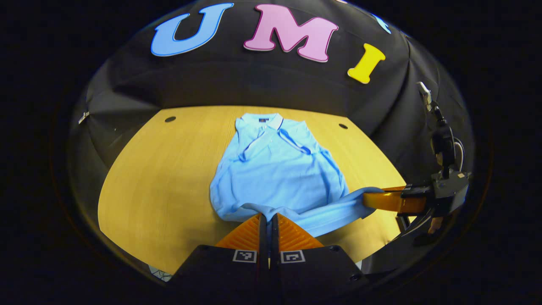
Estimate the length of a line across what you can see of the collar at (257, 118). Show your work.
True size ≈ 15.9 cm
Edge pixels: (242, 116), (282, 122)
Size in the image = √((282 - 242)² + (122 - 116)²) = 40 px
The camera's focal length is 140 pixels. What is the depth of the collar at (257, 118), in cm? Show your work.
Depth = focal length × true size / size in the image = 140 × 15.9 / 40 = 55.6 cm
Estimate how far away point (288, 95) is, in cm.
57.7
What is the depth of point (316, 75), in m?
0.476
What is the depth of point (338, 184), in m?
0.308
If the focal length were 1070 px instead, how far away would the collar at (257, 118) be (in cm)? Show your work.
Depth = focal length × true size / size in the image = 1070 × 15.9 / 40 = 425.3 cm
